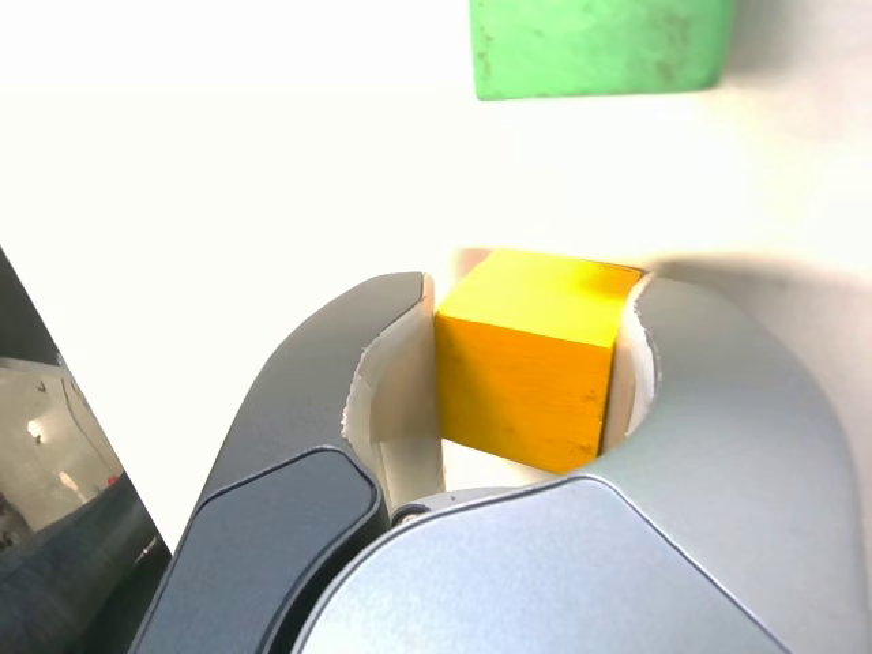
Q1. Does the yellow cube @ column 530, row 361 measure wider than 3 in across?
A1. no

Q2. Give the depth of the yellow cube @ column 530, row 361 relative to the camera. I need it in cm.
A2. 10.4

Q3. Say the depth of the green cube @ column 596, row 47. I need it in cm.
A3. 8.3

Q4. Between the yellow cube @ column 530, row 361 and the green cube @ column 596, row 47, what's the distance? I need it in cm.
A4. 5.5

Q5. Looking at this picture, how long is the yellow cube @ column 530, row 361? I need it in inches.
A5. 2.0

